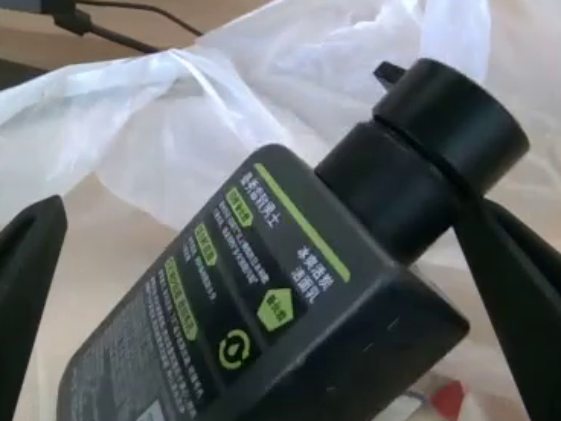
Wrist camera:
Query: Is the spot at <145, 307> nearer the camera than the spot at <349, 77>, or is it the reverse?
(A) the spot at <349, 77>
(B) the spot at <145, 307>
Result: B
Query: Please report the distance between the lens and the spot at <212, 136>.
(A) 10.7 inches
(B) 7.1 inches
Result: B
Query: depth from camera for the spot at <162, 180>
(A) 2.3 inches
(B) 7.2 inches
(C) 4.1 inches
Result: B
Query: Find the real distance, not the image one, between the spot at <349, 77> and the spot at <212, 136>.
(A) 4.5 inches
(B) 9.9 inches
(C) 21.6 inches
(D) 2.1 inches
Result: D
Query: The spot at <57, 350>: less than 4 inches from camera?
(A) Yes
(B) No
Result: B
Query: How much distance separates the camera from the spot at <115, 182>?
(A) 17.4 inches
(B) 11.1 inches
(C) 4.6 inches
(D) 7.1 inches
Result: D
Query: Let me check the distance from the spot at <104, 119> to the spot at <145, 307>.
(A) 7.7 inches
(B) 3.6 inches
Result: B
